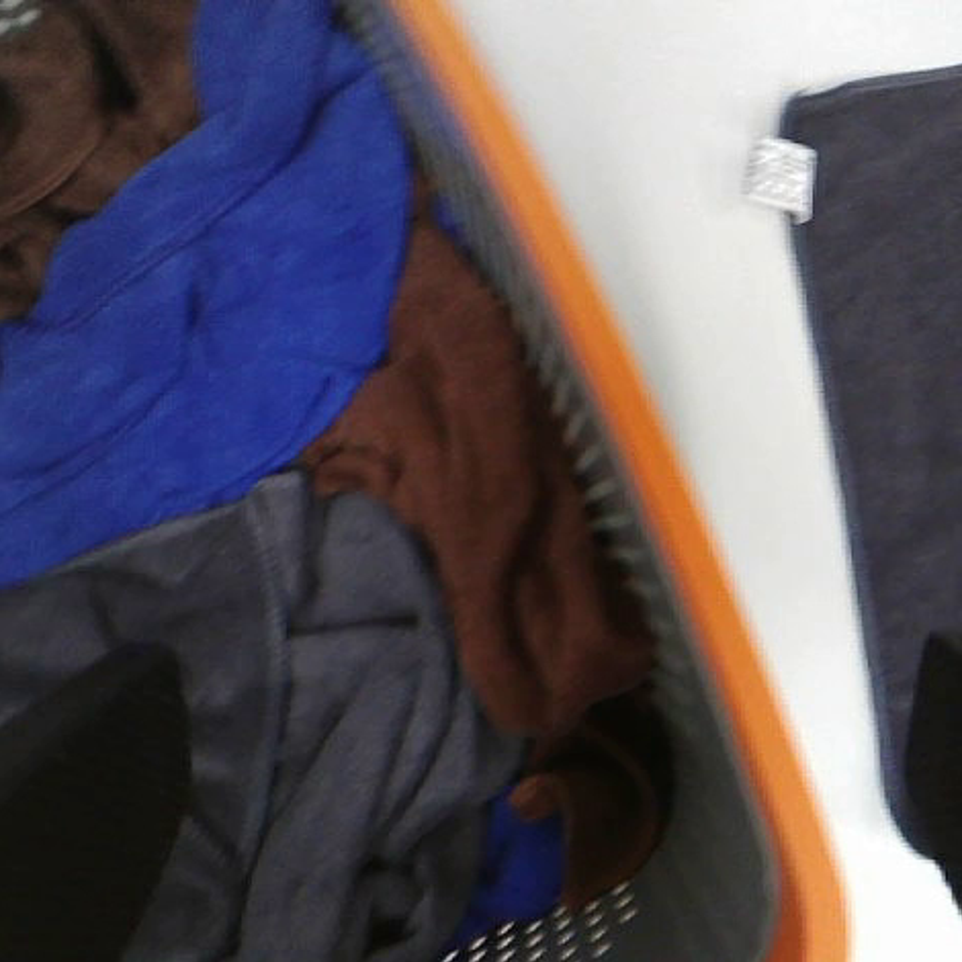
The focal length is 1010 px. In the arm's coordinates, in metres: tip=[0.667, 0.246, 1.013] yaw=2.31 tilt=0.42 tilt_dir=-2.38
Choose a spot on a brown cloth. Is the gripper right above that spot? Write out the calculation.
Brown cloth: pixel (494, 533)
Spot straight below the gripper: (540, 582)
Offset right in the image ~ -0.015 m
Offset up in the image ~ 0.015 m
Image right, in the arm's axes = (cos(yaw), sin(yaw)) = (cos(2.31), sin(2.31)) = (-0.674, 0.739)
Image up, in the arm's axes = (-sin(yaw), cos(yaw)) = (-0.739, -0.674)
Move = offset right * image right + offset up * image up = -0.015 * (-0.674, 0.739) + 0.015 * (-0.739, -0.674) = (-0.001, -0.021) m
Target = tip + move = (0.667, 0.246) + (-0.001, -0.021) = (0.666, 0.225) m
Distance to move = sqrt((-0.001)**2 + (-0.021)**2) = 0.021 m
Lined up (within 0.02 m)? 0.021 >= 0.02, so no
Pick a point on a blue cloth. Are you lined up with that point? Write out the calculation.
Blue cloth: pixel (166, 348)
Spot straight below the gripper: (540, 582)
Offset right in the image ~ -0.134 m
Offset up in the image ~ 0.077 m
Image right, in the arm's axes = (cos(yaw), sin(yaw)) = (cos(2.31), sin(2.31)) = (-0.674, 0.739)
Image up, in the arm's axes = (-sin(yaw), cos(yaw)) = (-0.739, -0.674)
Move = offset right * image right + offset up * image up = -0.134 * (-0.674, 0.739) + 0.077 * (-0.739, -0.674) = (0.033, -0.151) m
Target = tip + move = (0.667, 0.246) + (0.033, -0.151) = (0.700, 0.095) m
Distance to move = sqrt(0.033**2 + (-0.151)**2) = 0.155 m
Lined up (within 0.02 m)? 0.155 >= 0.02, so no
